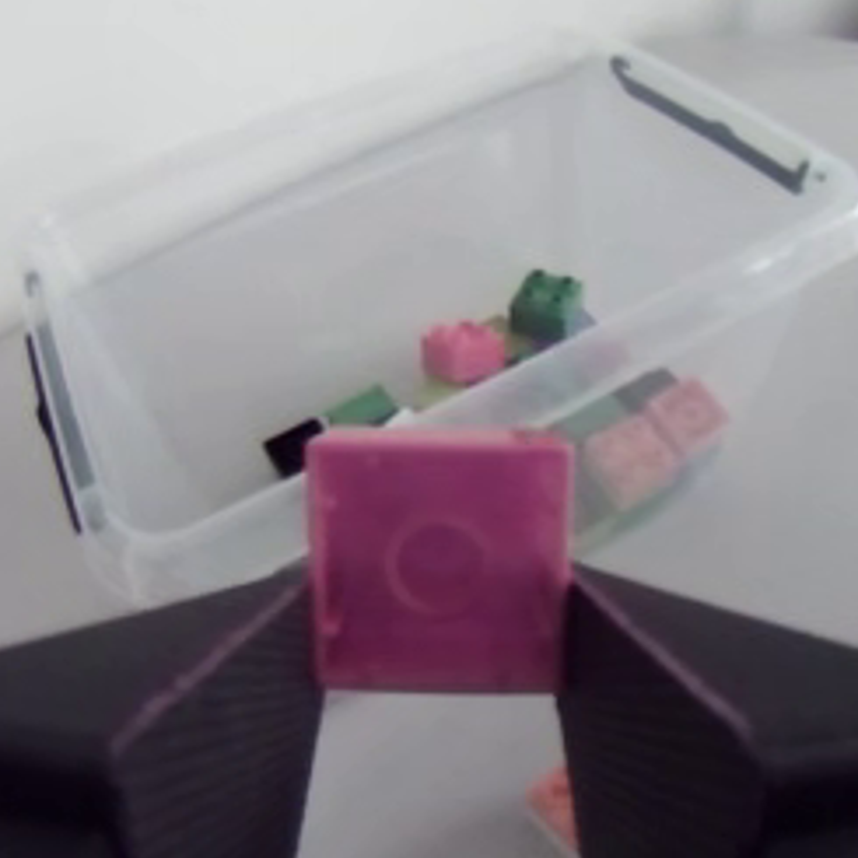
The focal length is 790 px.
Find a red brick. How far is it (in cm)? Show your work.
Pixel: (443, 558)
Edge pixels: (309, 558), (569, 558)
Size in the image = 569 − 309 = 260 px
Real size ≈ 3.0 cm
Distance from the camera = focal length × real size / size in the image = 790 × 3.0 / 260 = 9.1 cm
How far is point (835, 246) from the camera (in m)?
0.245
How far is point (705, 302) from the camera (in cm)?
22.6
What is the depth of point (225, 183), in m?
0.311
